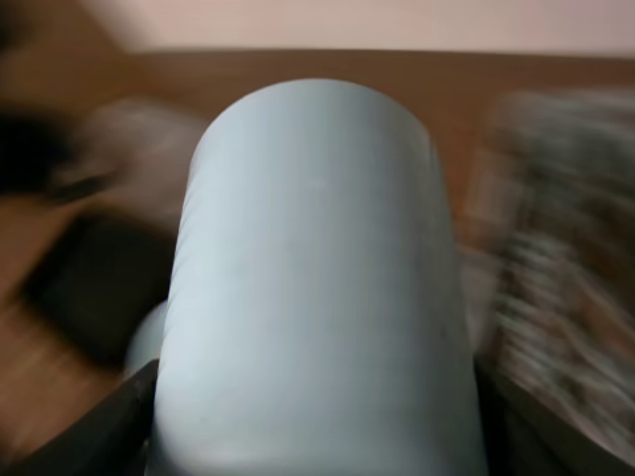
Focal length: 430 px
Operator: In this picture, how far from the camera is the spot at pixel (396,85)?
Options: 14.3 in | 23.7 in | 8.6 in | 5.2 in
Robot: 23.7 in
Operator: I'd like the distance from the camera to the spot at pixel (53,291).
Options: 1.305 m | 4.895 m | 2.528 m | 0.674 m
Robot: 0.674 m
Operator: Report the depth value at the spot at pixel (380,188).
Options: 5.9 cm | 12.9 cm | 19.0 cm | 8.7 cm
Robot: 8.7 cm
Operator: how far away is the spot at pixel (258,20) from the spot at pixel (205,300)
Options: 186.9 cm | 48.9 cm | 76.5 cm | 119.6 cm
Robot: 76.5 cm
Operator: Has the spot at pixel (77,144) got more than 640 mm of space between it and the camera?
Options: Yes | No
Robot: No
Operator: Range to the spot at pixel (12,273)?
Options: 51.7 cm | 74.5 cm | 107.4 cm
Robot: 74.5 cm
